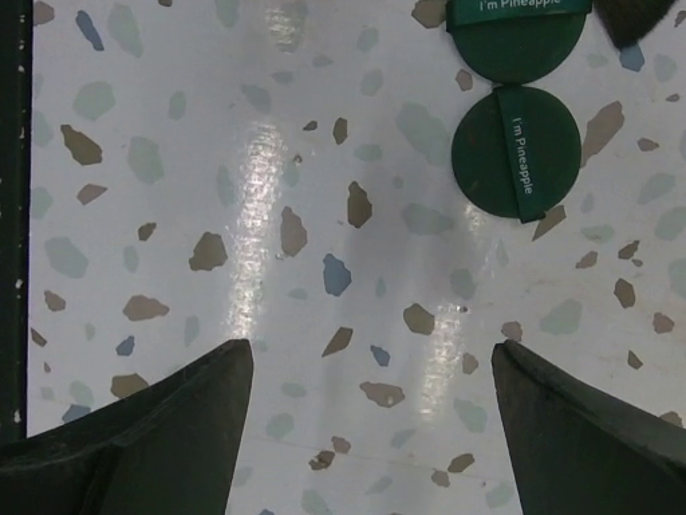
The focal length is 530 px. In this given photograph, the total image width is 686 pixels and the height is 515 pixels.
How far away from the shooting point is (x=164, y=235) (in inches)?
9.32

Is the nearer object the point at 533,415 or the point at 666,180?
the point at 533,415

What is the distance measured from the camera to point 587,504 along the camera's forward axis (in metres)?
0.08

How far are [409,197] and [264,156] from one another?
0.06 m

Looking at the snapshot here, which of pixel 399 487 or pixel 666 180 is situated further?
pixel 399 487

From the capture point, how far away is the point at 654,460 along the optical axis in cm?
6.1

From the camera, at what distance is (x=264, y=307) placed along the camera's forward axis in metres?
0.24

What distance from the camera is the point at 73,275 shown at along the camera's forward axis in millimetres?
244

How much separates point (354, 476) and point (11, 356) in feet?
0.56

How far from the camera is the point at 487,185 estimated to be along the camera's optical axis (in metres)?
0.22

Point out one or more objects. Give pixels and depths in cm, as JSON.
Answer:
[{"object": "green discs", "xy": [519, 154], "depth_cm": 20.7}]

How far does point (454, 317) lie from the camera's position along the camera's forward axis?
232mm

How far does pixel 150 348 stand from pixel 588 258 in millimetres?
201

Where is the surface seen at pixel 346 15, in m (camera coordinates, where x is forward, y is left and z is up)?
(0.213, -0.002, 0.095)

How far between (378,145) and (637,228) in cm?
11.6

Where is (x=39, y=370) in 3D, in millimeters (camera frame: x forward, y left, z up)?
(255, 144, -54)

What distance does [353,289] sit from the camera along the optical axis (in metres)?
0.23
